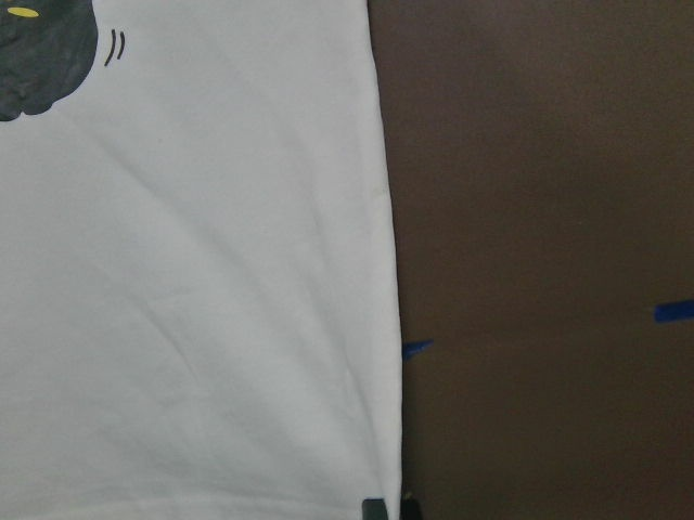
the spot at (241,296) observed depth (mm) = 283
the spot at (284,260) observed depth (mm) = 279
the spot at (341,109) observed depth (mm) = 274
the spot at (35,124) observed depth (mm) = 320
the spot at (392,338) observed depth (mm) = 260
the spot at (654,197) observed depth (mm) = 252
